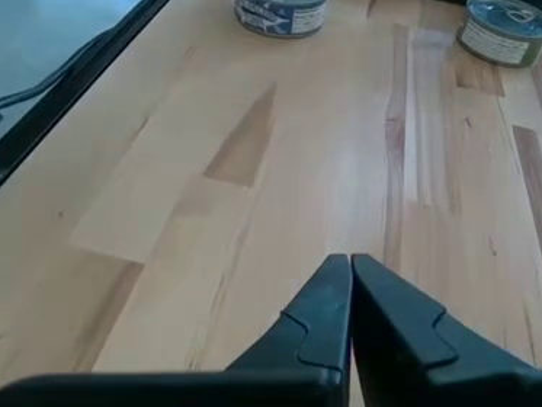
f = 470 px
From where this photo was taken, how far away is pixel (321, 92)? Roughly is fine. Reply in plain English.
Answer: The camera is 14 inches from pixel (321, 92).
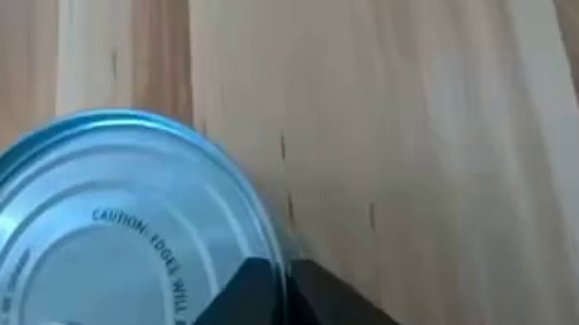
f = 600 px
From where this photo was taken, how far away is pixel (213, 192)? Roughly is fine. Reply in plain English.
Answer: The camera is 4 inches from pixel (213, 192).
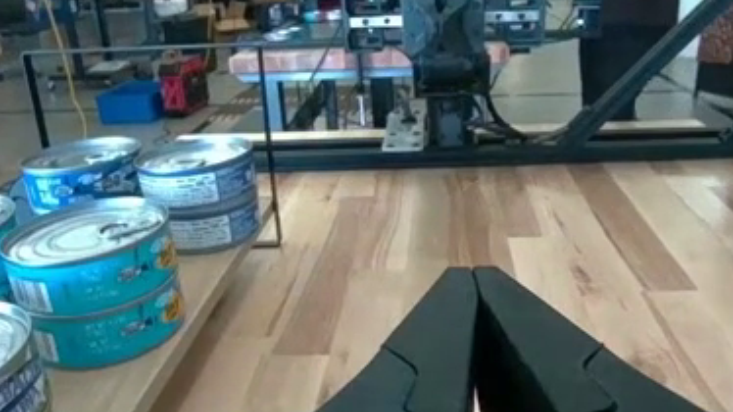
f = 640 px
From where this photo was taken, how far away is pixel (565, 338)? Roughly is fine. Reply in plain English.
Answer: The camera is 3 inches from pixel (565, 338).
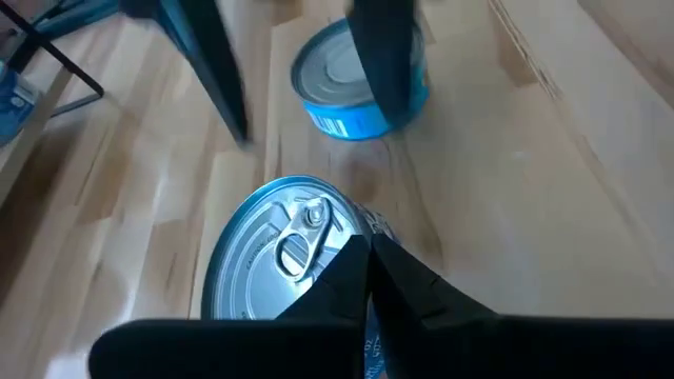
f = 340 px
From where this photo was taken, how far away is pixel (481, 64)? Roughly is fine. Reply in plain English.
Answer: The camera is 9 inches from pixel (481, 64).
